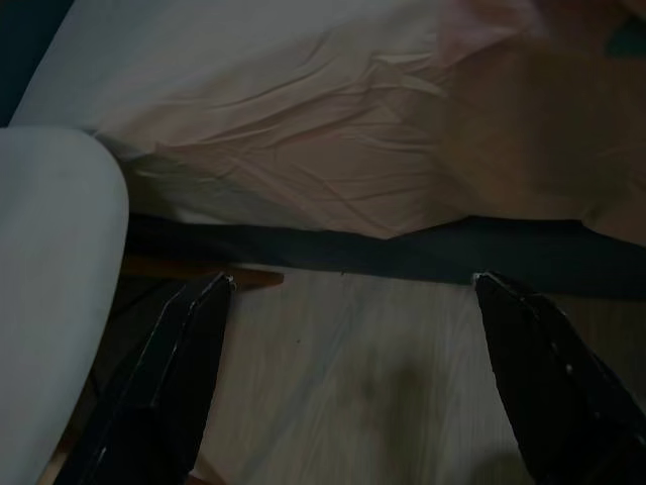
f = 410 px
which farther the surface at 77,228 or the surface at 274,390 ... The surface at 274,390
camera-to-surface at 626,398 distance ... 7cm
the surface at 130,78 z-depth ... 43cm
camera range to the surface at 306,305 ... 70cm
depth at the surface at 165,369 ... 7cm
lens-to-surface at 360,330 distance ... 64cm
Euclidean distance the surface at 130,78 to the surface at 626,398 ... 49cm
